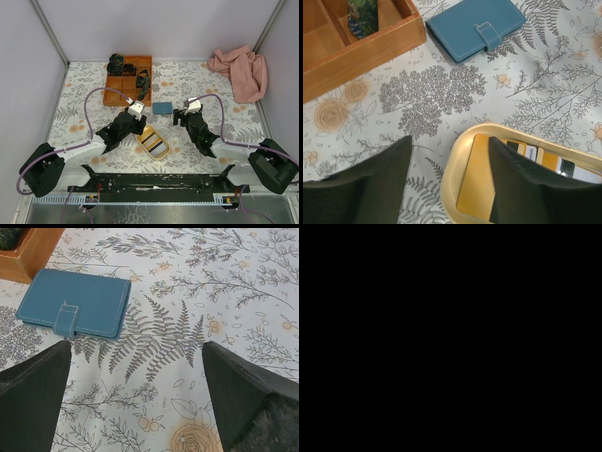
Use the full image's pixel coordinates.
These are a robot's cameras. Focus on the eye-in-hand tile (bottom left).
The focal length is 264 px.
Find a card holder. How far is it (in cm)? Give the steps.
Position in the image: (74, 304)
Edges: (23, 298), (125, 312)
Size in pixels = √((125 - 23)² + (312 - 298)²) = 103 px
Actual size ≈ 10.7 cm
Depth = focal length × actual size / size in pixels = 264 × 10.7 / 103 = 27.4 cm
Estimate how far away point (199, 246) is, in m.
0.335
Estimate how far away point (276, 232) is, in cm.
34.4
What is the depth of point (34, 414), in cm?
9.9
